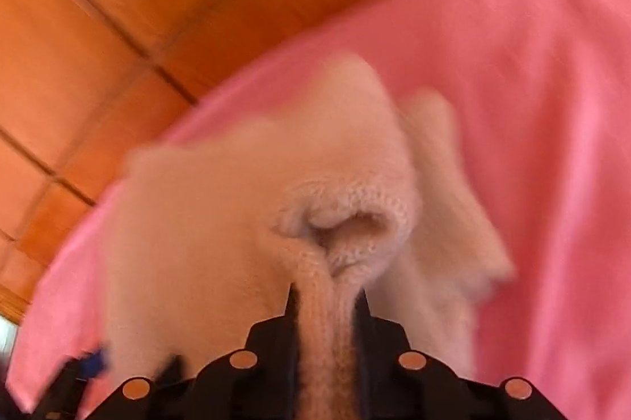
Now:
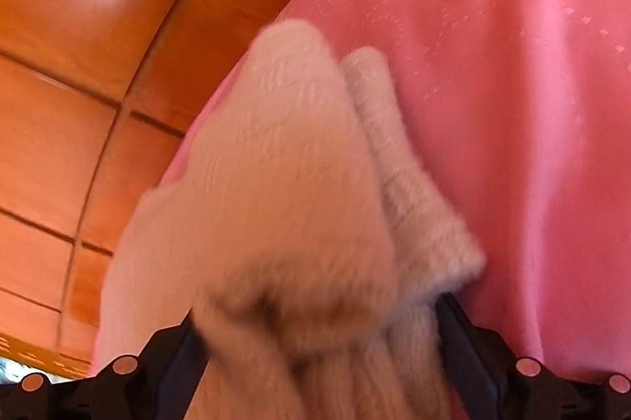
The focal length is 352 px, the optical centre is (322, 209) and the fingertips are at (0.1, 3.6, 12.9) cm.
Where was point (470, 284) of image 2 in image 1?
[503, 288]
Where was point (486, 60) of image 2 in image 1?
[536, 138]
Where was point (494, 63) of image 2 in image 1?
[542, 142]
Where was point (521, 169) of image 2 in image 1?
[552, 221]
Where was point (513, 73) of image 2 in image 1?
[556, 155]
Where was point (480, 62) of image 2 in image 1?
[531, 138]
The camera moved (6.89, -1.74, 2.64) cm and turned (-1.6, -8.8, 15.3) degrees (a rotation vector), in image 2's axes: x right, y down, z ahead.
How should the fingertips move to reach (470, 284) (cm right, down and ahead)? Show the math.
Same point in image 1: (503, 288)
Lens distortion: too large to triangulate
Depth ≈ 11.2 cm
Right of the camera ≈ 5.1 cm
Down from the camera ≈ 2.6 cm
Offset = (right, down, depth) - fingertips = (5.1, 2.6, 11.2) - (0.1, 3.6, 12.9) = (5.0, -1.0, -1.7) cm
Between the fingers? maybe
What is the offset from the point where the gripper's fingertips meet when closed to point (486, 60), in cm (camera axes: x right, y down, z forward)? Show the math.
Same point in image 1: (536, 138)
Lens distortion: too large to triangulate
Depth ≈ 14.1 cm
Right of the camera ≈ 7.6 cm
Down from the camera ≈ -7.0 cm
Offset = (right, down, depth) - fingertips = (7.6, -7.0, 14.1) - (0.1, 3.6, 12.9) = (7.5, -10.6, 1.2) cm
Between the fingers? no
